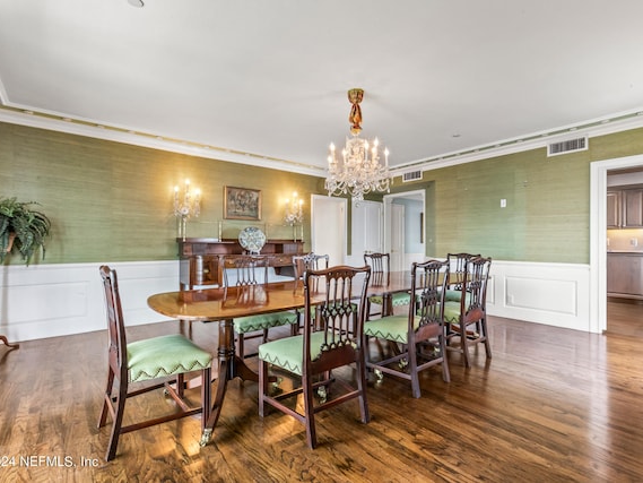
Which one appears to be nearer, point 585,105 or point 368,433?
point 368,433

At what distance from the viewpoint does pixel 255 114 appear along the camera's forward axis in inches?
158

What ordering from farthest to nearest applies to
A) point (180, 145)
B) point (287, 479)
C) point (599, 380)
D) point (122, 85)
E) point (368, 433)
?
1. point (180, 145)
2. point (122, 85)
3. point (599, 380)
4. point (368, 433)
5. point (287, 479)

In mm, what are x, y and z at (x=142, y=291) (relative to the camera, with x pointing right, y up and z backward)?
(-2428, -678, -4848)

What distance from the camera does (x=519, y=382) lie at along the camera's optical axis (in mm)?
2714

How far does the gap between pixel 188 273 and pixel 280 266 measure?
4.71 feet

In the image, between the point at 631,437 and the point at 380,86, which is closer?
the point at 631,437

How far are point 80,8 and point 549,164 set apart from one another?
523cm

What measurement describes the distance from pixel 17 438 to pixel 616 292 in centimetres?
854

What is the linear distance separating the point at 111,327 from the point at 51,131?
3.42 meters

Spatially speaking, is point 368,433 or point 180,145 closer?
point 368,433

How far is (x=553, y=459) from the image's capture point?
176 centimetres

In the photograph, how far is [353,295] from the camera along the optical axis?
239cm

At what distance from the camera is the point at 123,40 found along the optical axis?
102 inches

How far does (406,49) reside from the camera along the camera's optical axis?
8.56 ft

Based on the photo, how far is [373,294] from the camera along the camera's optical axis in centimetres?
267

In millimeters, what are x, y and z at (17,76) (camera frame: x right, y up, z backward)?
(-2689, 1463, -3197)

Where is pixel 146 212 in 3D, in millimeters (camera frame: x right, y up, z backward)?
(-2405, 405, -4894)

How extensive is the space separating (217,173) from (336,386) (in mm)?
3948

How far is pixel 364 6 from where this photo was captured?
2.17 m

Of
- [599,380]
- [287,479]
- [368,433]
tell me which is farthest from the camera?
[599,380]

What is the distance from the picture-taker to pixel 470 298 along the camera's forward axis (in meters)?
3.40

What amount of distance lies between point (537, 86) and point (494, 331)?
9.22 ft
